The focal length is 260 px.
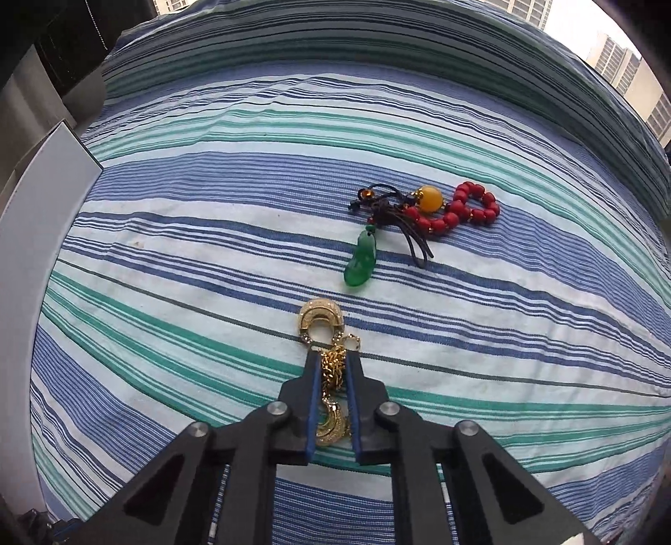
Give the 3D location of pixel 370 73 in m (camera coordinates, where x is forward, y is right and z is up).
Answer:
(0.212, 0.043, 0.245)

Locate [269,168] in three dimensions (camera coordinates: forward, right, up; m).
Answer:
(0.164, -0.045, 0.086)

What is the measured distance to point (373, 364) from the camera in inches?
4.77

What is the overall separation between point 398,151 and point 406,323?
126 mm

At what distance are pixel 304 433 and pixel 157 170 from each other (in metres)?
0.237

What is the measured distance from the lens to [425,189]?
140 millimetres

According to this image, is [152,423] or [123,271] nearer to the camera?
[152,423]

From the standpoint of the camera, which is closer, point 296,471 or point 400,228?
point 296,471

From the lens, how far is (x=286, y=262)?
139 mm

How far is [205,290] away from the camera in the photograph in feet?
0.446

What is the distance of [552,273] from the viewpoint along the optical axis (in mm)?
131

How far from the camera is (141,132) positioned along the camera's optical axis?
205mm

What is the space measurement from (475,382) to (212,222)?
0.182 meters

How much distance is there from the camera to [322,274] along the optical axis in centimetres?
13.7

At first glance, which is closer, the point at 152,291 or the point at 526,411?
the point at 526,411

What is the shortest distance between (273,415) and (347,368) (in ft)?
0.134

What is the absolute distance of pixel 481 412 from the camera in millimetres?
109

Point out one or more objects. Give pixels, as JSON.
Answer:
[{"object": "gold necklace", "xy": [331, 369]}]
